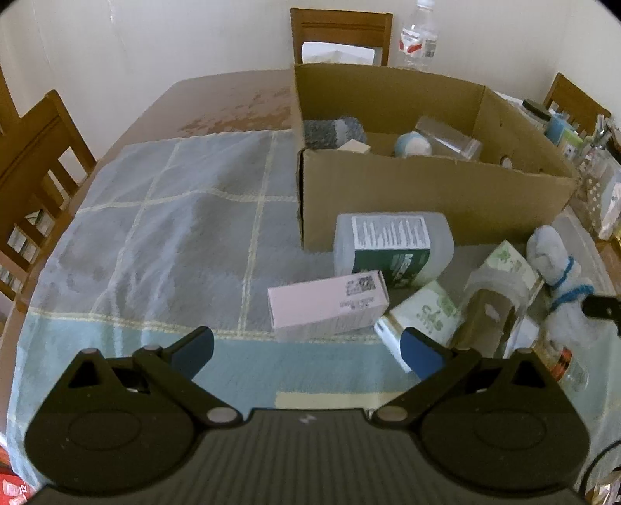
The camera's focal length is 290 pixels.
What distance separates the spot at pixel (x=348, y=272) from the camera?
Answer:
7.9 in
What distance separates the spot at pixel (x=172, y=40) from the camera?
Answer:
32.6 in
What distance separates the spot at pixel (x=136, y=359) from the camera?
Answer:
3.1 in
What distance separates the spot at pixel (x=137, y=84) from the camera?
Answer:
38.1 in
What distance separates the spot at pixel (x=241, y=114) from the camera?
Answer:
16.8 in
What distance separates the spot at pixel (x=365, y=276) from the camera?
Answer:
7.7 in
